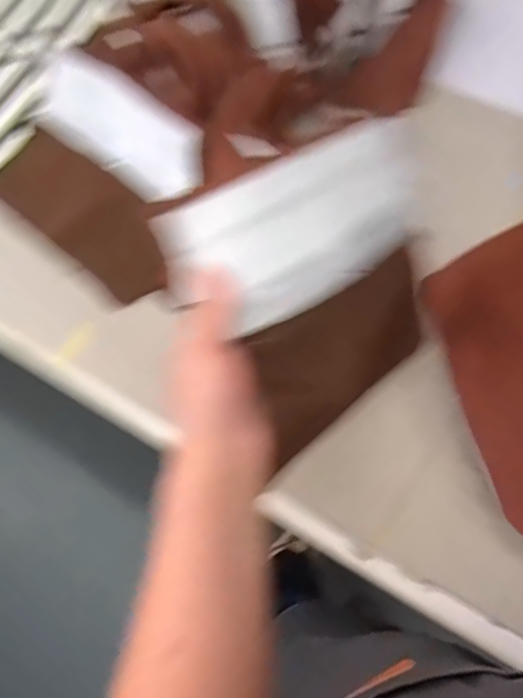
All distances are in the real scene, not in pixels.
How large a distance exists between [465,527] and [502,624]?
0.287 ft

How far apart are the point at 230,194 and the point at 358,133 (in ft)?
0.382

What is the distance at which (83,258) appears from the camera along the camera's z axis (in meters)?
0.591

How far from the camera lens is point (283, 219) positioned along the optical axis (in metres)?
0.332

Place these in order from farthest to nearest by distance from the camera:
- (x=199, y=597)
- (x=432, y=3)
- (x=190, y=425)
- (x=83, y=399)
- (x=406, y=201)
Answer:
(x=432, y=3), (x=83, y=399), (x=406, y=201), (x=190, y=425), (x=199, y=597)

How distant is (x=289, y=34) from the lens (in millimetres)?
511

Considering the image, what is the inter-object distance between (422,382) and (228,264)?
27.5 centimetres

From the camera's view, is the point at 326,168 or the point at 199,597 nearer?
the point at 199,597

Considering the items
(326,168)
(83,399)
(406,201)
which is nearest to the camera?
(326,168)

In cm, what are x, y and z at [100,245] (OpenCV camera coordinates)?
(-18.6, -11.9, 58.5)

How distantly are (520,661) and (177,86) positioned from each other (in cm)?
65.6

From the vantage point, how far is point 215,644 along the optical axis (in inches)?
10.17

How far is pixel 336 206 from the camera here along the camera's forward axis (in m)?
0.351

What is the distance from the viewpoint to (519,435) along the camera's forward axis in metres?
0.415

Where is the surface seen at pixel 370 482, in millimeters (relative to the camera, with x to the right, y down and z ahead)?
(108, 131, 499)

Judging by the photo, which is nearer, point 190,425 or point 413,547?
point 190,425

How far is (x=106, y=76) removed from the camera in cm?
52.9

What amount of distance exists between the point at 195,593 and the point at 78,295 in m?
0.403

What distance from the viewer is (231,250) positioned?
1.061 feet

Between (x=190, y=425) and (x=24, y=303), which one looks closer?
(x=190, y=425)

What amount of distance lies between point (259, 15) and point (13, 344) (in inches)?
17.02

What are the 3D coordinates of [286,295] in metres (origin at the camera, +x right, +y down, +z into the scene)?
(0.017, -0.036, 0.339)

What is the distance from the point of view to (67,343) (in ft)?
1.821
